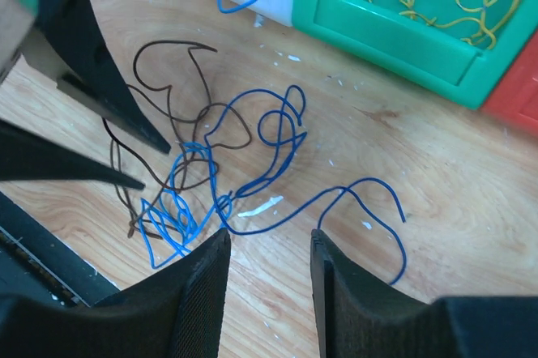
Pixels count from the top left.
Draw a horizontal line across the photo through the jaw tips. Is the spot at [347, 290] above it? No.
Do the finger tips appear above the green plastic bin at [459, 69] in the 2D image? No.
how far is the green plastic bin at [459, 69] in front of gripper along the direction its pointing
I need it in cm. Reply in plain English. Around 8.2 cm forward.
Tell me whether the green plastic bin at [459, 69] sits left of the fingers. No
